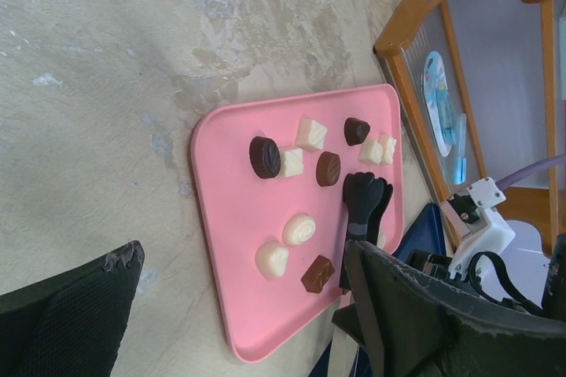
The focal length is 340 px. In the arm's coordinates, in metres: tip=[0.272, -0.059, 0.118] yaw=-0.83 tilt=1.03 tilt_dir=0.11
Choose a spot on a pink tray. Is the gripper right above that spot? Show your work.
Pink tray: at (248, 203)
Where the gripper would land: (142, 220)
Offset right in the image ≈ 0.091 m
Offset up in the image ≈ 0.006 m
Image right, in the arm's axes = (cos(yaw), sin(yaw)) = (cos(-0.83), sin(-0.83)) = (0.675, -0.738)
Image up, in the arm's axes = (-sin(yaw), cos(yaw)) = (0.738, 0.675)
Move = offset right × image right + offset up × image up = 0.091 × (0.675, -0.738) + 0.006 × (0.738, 0.675) = (0.066, -0.063) m
New position = tip + move = (0.272, -0.059) + (0.066, -0.063) = (0.338, -0.122) m
Distance to move = √(0.066² + (-0.063)²) = 0.091 m
Lined up (within 0.02 m)? 0.091 ≥ 0.02, so no
